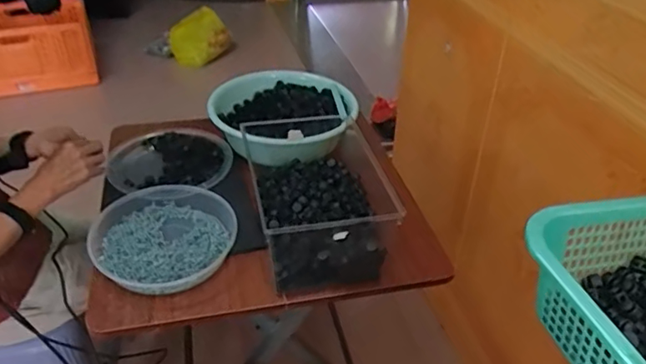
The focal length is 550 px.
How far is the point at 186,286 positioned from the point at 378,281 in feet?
0.963

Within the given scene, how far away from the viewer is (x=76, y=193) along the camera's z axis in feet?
3.877

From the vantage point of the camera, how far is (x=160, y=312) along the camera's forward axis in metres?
0.814

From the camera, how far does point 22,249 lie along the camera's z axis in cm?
103.1

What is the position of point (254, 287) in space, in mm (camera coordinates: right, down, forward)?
(-104, 162, 839)

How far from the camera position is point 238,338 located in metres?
1.426

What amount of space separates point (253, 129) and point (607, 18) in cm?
59.1

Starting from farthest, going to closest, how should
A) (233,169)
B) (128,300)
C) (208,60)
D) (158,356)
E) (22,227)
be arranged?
(208,60) → (158,356) → (233,169) → (22,227) → (128,300)

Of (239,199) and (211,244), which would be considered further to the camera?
(239,199)

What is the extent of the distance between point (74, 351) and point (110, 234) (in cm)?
27.2

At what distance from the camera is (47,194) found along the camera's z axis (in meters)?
0.989

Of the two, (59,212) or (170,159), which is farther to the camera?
(59,212)

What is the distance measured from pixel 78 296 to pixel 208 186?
34.6 cm

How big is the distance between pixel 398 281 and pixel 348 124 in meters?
0.332

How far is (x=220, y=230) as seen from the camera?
3.041 ft

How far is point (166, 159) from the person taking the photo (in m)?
1.076

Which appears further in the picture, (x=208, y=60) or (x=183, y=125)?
(x=208, y=60)

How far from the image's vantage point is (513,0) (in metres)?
1.038

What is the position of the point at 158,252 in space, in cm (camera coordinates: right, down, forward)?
(-26.5, 11.3, 87.8)

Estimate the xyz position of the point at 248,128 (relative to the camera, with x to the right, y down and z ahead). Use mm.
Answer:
(-136, -98, 996)

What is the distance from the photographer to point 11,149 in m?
1.118

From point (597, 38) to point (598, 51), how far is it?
0.035 metres

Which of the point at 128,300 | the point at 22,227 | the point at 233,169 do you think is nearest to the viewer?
the point at 128,300
